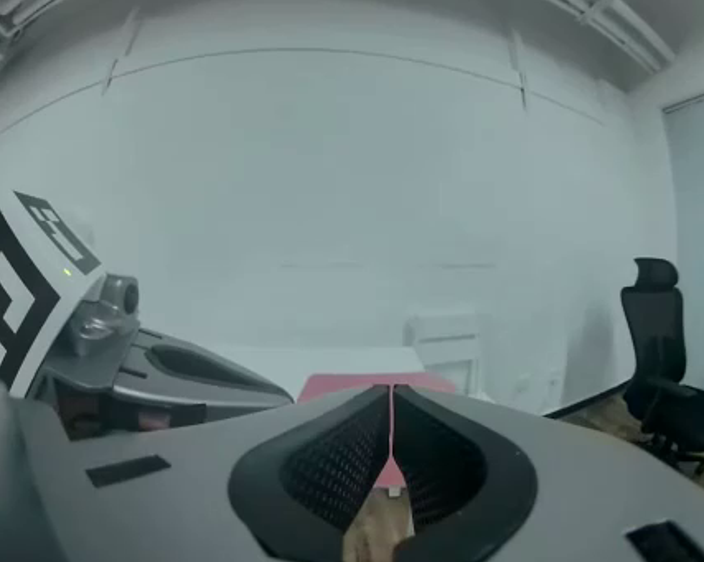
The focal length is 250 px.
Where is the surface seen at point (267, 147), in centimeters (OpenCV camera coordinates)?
(-38.7, -57.5, 101.1)

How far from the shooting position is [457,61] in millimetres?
972

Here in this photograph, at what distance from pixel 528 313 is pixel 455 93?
1.276 m

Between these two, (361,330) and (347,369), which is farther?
(361,330)

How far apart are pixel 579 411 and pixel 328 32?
2.888 meters

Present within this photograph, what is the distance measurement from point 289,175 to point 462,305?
1.009 m

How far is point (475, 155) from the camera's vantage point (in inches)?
41.28

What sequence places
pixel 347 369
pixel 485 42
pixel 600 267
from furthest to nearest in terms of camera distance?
pixel 600 267
pixel 485 42
pixel 347 369

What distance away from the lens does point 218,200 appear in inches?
40.74

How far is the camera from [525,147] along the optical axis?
3.437ft

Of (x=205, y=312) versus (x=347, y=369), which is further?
(x=205, y=312)

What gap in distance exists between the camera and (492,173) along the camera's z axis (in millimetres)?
1065

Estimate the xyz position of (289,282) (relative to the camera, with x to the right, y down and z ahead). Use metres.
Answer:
(-0.272, 0.008, 1.095)

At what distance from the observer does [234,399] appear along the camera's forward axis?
0.431 feet

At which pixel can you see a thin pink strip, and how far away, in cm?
(338, 383), 69.8 cm

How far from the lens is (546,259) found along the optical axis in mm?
1138

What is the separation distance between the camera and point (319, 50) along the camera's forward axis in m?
0.949

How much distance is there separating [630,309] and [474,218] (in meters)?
0.972
